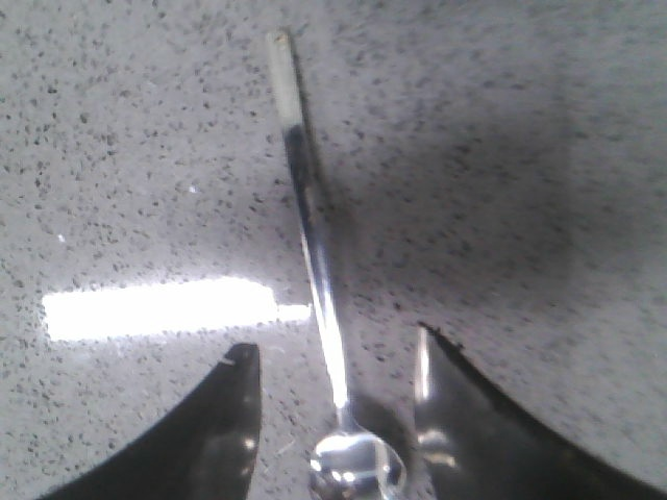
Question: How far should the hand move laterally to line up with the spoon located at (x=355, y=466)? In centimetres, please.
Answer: Right 0.6 cm

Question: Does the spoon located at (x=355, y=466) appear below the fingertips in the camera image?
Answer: Yes

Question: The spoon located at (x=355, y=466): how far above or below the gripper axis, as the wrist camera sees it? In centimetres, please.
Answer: Down 8.2 cm

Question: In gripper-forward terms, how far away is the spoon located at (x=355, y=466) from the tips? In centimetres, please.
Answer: Roughly 5.8 cm

